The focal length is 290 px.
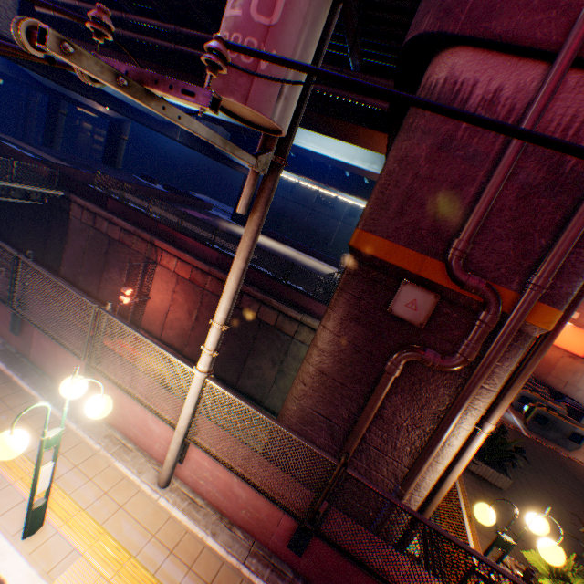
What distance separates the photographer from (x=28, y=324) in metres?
6.10

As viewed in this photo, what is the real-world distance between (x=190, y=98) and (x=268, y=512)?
5.35m

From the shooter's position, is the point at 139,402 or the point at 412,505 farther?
the point at 412,505

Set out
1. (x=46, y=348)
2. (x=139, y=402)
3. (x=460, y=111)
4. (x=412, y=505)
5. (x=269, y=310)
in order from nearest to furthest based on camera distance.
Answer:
1. (x=460, y=111)
2. (x=139, y=402)
3. (x=412, y=505)
4. (x=46, y=348)
5. (x=269, y=310)

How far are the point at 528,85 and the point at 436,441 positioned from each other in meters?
5.26

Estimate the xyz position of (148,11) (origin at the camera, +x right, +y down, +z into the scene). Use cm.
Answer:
(-519, -1014, 1055)

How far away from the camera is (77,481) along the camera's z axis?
4520 millimetres

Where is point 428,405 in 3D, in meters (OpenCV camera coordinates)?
(2.30, 1.92, 4.93)

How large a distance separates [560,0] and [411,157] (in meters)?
2.32

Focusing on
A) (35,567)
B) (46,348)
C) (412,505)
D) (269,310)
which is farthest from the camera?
(269,310)

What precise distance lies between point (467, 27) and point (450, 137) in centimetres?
137

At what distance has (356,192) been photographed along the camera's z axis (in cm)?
2470

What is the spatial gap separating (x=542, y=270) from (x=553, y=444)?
12990mm

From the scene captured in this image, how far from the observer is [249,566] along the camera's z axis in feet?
14.2

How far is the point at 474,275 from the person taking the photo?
4.41 metres

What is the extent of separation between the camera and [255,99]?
2.34 meters

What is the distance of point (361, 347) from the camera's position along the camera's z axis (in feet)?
17.1

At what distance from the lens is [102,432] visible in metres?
5.38

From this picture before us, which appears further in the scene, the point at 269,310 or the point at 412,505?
the point at 269,310

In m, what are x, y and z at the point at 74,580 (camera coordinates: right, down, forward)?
(-2.63, 3.50, 3.54)

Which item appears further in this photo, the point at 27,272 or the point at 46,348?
the point at 46,348

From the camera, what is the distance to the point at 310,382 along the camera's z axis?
223 inches

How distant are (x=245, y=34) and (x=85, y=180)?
99.4 feet
